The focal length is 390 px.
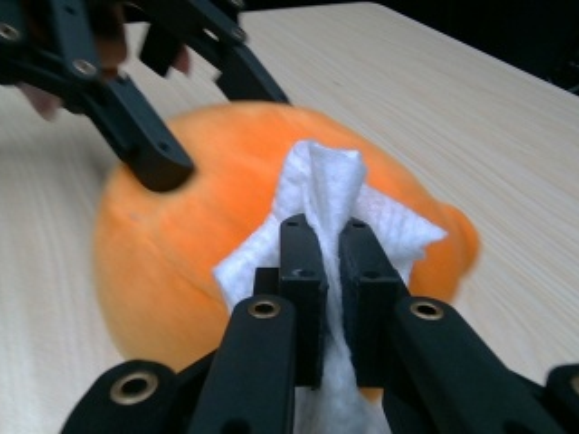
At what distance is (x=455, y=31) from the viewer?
4.779 feet

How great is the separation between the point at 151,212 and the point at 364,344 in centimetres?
7.0

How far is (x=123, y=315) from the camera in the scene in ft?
0.34

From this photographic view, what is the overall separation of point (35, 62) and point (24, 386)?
0.13 metres

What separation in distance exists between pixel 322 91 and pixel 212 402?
0.38 m

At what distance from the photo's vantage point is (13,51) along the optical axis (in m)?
0.12

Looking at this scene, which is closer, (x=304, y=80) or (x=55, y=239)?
(x=55, y=239)

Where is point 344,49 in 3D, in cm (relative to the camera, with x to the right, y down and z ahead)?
(6.7, -20.5, 48.1)

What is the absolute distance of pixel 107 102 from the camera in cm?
12.3

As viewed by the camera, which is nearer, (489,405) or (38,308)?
(489,405)

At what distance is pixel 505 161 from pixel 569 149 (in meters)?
0.08

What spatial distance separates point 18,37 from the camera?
11.7cm

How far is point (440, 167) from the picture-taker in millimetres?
318

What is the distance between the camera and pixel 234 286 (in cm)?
9.1

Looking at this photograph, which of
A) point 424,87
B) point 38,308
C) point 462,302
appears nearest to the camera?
point 38,308

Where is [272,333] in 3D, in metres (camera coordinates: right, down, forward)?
(-0.003, 0.018, 0.061)

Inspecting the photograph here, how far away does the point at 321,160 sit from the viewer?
9.9 cm

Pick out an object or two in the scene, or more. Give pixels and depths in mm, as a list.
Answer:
- crumpled white tissue (324, 190): 95 mm
